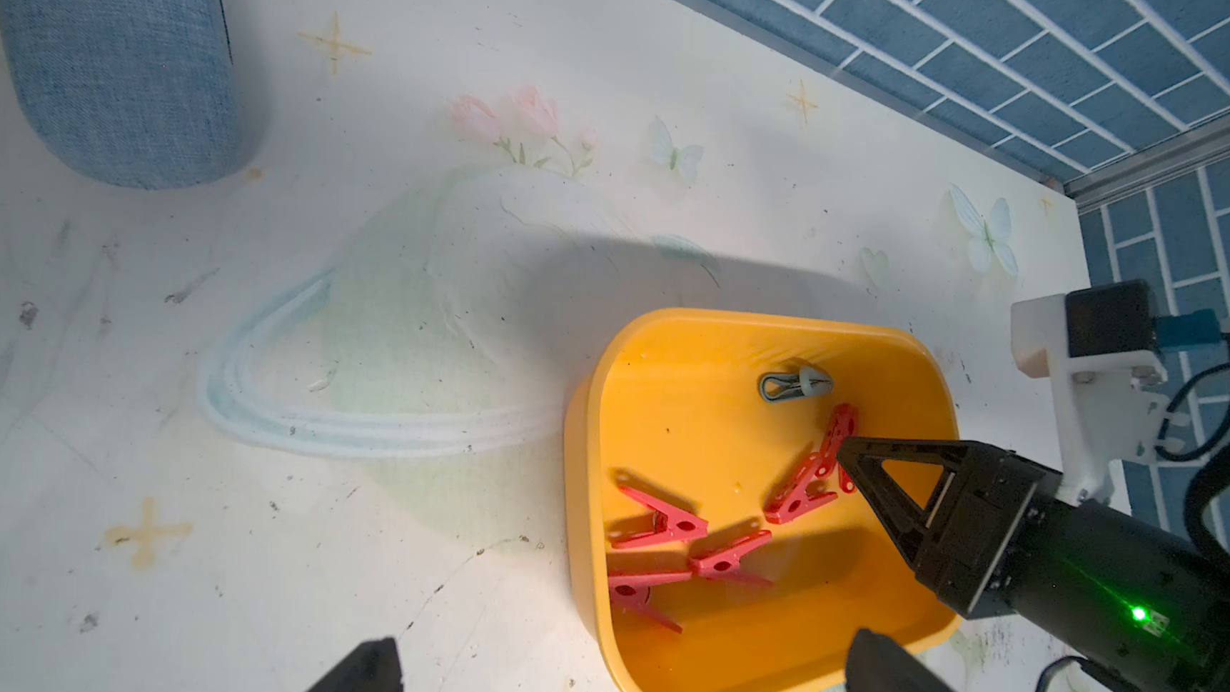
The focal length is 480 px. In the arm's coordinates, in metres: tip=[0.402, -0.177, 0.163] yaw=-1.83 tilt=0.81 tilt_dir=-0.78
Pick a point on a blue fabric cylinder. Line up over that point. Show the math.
Blue fabric cylinder: at (116, 46)
Going straight down, the gripper lands at: (476, 548)
Gap right in the picture ≈ -0.139 m
Gap up in the picture ≈ 0.169 m
Picture right, in the arm's axes = (cos(yaw), sin(yaw)) = (cos(-1.83), sin(-1.83)) = (-0.256, -0.967)
Picture up, in the arm's axes = (-sin(yaw), cos(yaw)) = (0.967, -0.256)
Move = gap right × picture right + gap up × picture up = -0.139 × (-0.256, -0.967) + 0.169 × (0.967, -0.256) = (0.199, 0.091) m
Goal = tip + move = (0.402, -0.177) + (0.199, 0.091) = (0.601, -0.086) m
Distance to move = √(0.199² + 0.091²) = 0.219 m
Lined up before the move (within 0.02 m)? 0.219 ≥ 0.02, so no
